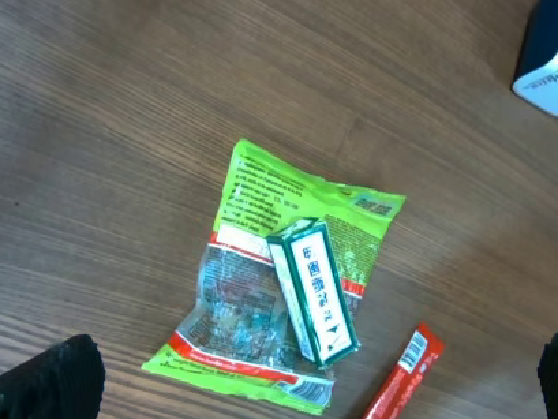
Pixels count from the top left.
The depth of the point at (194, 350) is 277 millimetres.
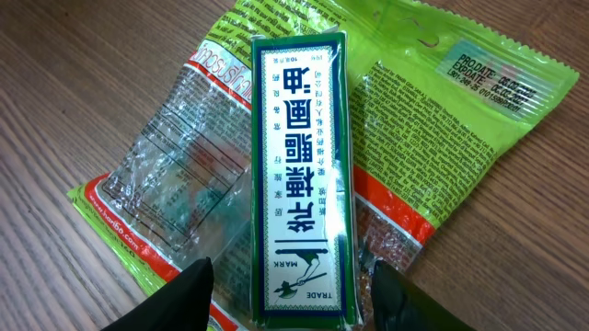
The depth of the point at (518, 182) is 127 millimetres.
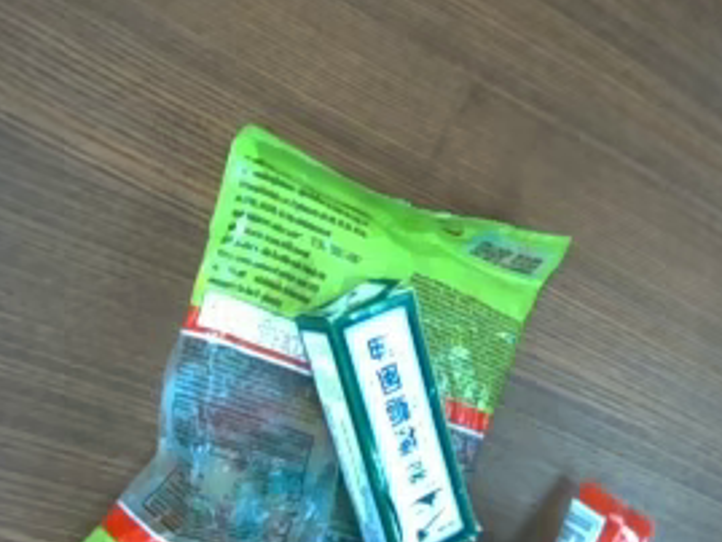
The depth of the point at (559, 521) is 374 millimetres.
